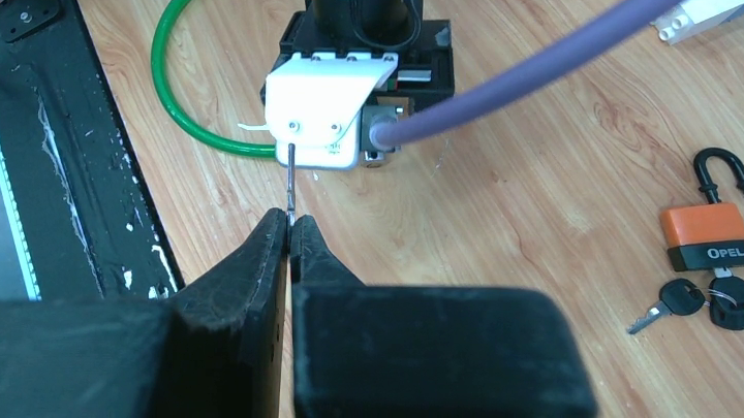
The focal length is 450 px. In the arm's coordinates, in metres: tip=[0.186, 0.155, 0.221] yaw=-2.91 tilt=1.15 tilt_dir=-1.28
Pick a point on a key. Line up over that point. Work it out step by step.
Key: pixel (682, 299)
Spot straight below the gripper: (340, 261)
Offset right in the image ≈ 0.232 m
Offset up in the image ≈ -0.029 m
Image right, in the arm's axes = (cos(yaw), sin(yaw)) = (cos(-2.91), sin(-2.91)) = (-0.973, -0.230)
Image up, in the arm's axes = (-sin(yaw), cos(yaw)) = (0.230, -0.973)
Move = offset right × image right + offset up × image up = 0.232 × (-0.973, -0.230) + (-0.029) × (0.230, -0.973) = (-0.232, -0.025) m
Goal = tip + move = (0.186, 0.155) + (-0.232, -0.025) = (-0.046, 0.130) m
Distance to move = √((-0.232)² + (-0.025)²) = 0.233 m
Lined up before moving (within 0.02 m)? 0.233 ≥ 0.02, so no
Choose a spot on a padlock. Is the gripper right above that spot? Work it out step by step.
Padlock: pixel (704, 227)
Spot straight below the gripper: (340, 261)
Offset right in the image ≈ 0.245 m
Offset up in the image ≈ 0.018 m
Image right, in the arm's axes = (cos(yaw), sin(yaw)) = (cos(-2.91), sin(-2.91)) = (-0.973, -0.230)
Image up, in the arm's axes = (-sin(yaw), cos(yaw)) = (0.230, -0.973)
Move = offset right × image right + offset up × image up = 0.245 × (-0.973, -0.230) + 0.018 × (0.230, -0.973) = (-0.234, -0.074) m
Goal = tip + move = (0.186, 0.155) + (-0.234, -0.074) = (-0.048, 0.081) m
Distance to move = √((-0.234)² + (-0.074)²) = 0.245 m
Lined up (within 0.02 m)? 0.245 ≥ 0.02, so no
